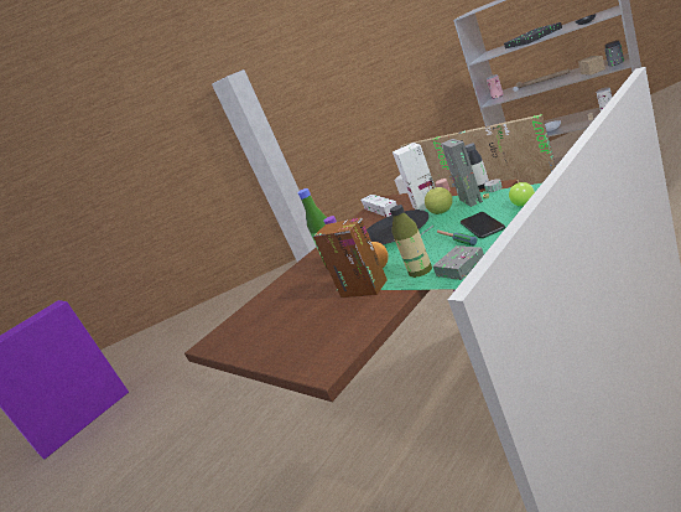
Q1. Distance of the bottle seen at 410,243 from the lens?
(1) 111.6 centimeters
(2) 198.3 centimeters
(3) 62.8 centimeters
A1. 1

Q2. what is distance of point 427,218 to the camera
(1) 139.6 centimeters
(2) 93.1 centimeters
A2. 1

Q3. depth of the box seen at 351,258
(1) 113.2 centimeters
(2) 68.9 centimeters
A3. 1

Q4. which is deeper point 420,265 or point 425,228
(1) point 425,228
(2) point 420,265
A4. 1

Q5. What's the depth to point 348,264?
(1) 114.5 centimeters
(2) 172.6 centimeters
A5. 1

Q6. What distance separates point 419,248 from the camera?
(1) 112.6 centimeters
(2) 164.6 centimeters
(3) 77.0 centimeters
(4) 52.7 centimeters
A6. 1

